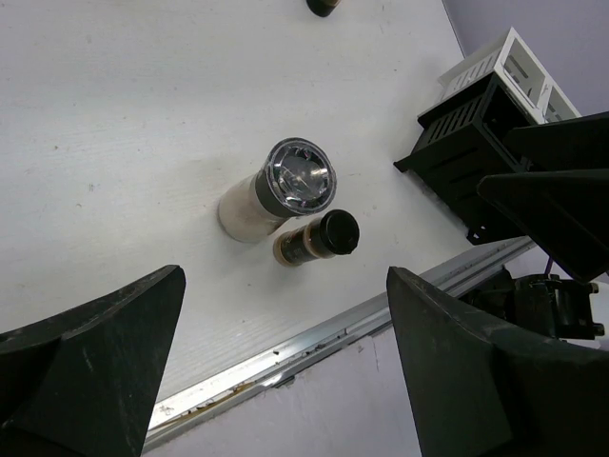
[request] How far back from the lens is the shaker at (284, 186)? Round it.
[reply] 28 cm, roughly.
[request] Estimate the true distance between the black compartmented rack at (466, 161) and the shaker at (284, 186). Round it.
[reply] Around 29 cm.
[request] the depth at the black compartmented rack at (466, 161)? Round it.
[reply] 46 cm.
[request] depth of pixel (63, 428)
Round it.
[reply] 8 cm, roughly.
[request] How far off is pixel (50, 163) from whoever took this picture? Round it.
[reply] I'd say 33 cm.
[request] Now find how far pixel (50, 163) is from pixel (257, 18). Round it.
[reply] Just about 30 cm.
[request] How far away from the viewer does pixel (257, 18) sit? Round it.
[reply] About 47 cm.
[request] need distance pixel (462, 151) to pixel (557, 130)
Round it.
[reply] Roughly 19 cm.
